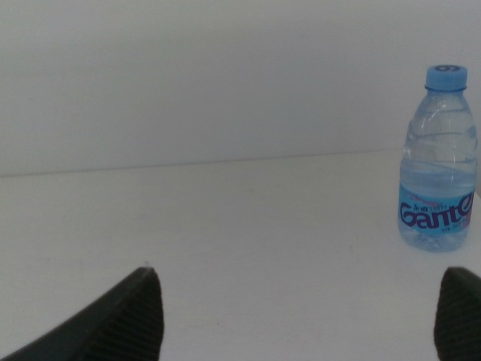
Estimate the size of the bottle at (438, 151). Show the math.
Real span ≈ 15.9 cm
Edge pixels: (434, 251), (443, 66)
Span in pixels = √((443 - 434)² + (251 - 66)²) = 185 px
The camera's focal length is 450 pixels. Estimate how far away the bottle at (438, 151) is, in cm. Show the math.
Depth = focal length × real span / span in pixels = 450 × 15.9 / 185 = 38.7 cm
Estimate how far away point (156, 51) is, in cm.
55.4
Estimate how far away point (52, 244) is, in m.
0.475
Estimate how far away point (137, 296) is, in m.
0.100
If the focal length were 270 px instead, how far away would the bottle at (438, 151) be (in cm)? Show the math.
Depth = focal length × real span / span in pixels = 270 × 15.9 / 185 = 23.2 cm
